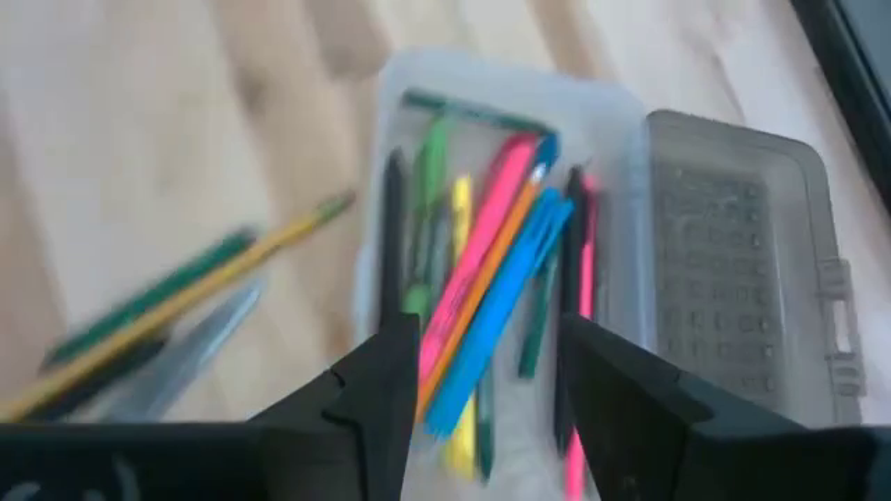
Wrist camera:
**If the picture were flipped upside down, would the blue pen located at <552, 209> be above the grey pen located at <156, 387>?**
No

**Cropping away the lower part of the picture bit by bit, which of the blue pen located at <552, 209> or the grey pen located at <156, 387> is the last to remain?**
The blue pen

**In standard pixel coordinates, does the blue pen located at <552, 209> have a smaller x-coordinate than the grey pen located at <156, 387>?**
No

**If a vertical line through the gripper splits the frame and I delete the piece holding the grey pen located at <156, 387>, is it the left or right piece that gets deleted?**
Left

